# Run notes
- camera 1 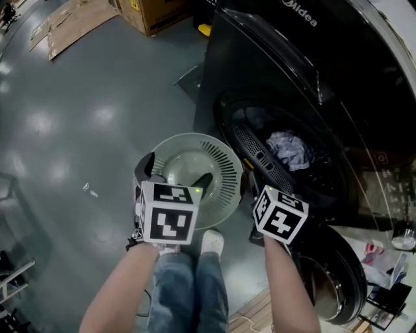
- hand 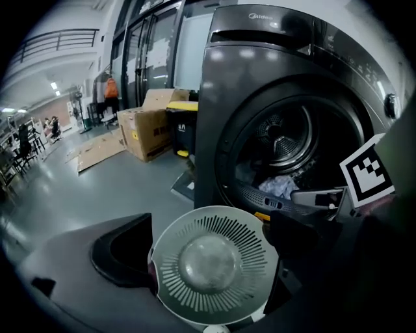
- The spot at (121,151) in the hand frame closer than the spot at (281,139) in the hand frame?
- no
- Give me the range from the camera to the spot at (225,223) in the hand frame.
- about 36.8 cm
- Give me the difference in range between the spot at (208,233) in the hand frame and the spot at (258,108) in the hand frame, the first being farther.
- about 28.2 cm
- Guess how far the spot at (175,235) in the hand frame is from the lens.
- about 27.1 cm
